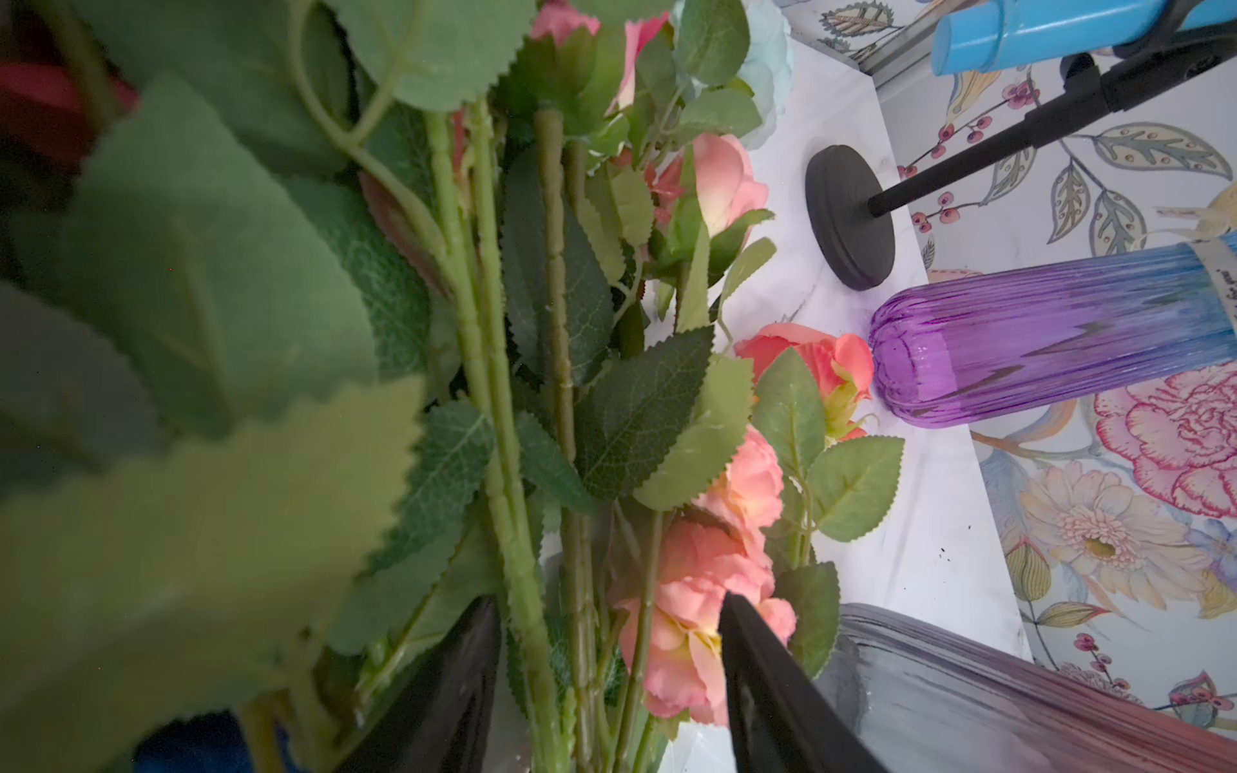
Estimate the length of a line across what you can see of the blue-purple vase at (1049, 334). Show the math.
Actual size ≈ 8.3 cm
Opposite edges: (1036, 266), (1063, 400)
Size in the image = √((1063 - 1036)² + (400 - 266)²) = 137 px
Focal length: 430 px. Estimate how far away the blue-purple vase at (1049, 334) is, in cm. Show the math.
Distance = focal length × actual size / size in the image = 430 × 8.3 / 137 = 26.1 cm
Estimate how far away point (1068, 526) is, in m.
0.463
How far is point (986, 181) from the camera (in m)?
0.459
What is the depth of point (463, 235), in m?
0.080
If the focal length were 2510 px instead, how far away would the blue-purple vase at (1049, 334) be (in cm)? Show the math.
Distance = focal length × actual size / size in the image = 2510 × 8.3 / 137 = 152.1 cm
